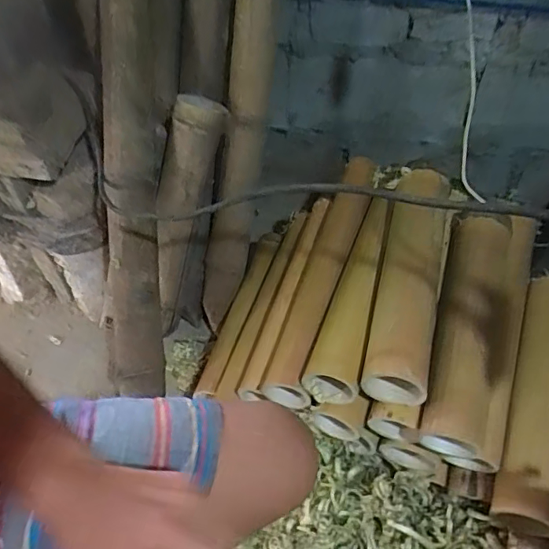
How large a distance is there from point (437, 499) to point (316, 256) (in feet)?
1.207

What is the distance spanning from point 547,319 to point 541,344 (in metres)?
0.041

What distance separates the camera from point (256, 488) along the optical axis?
419mm

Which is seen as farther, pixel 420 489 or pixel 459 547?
pixel 420 489

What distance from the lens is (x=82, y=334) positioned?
0.958m

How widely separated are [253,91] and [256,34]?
0.311ft

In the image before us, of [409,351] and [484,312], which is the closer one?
[409,351]

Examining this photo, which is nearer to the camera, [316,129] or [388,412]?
[388,412]

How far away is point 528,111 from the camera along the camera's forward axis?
3.645ft

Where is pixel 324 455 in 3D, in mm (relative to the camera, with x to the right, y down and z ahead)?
(69, 251, 703)

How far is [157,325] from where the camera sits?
749 millimetres

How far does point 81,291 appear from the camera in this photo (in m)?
0.898

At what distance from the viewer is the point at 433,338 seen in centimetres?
62.1

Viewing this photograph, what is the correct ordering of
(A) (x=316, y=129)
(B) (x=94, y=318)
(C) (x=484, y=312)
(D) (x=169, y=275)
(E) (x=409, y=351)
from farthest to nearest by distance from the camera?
(A) (x=316, y=129) → (B) (x=94, y=318) → (D) (x=169, y=275) → (C) (x=484, y=312) → (E) (x=409, y=351)

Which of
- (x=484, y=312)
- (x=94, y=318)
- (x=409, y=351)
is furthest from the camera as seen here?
(x=94, y=318)

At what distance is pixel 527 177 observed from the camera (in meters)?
1.177

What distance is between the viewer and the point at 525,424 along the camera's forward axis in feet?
2.087

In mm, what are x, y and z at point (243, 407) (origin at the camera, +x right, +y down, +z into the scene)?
(-29, 126, 478)

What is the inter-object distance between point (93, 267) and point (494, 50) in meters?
0.891

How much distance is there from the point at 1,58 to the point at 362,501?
0.695 metres

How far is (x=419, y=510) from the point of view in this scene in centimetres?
66.4

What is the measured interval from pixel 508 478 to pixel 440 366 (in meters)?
0.159

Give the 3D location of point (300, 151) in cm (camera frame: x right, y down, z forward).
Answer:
(5.9, -27.5, 113.5)
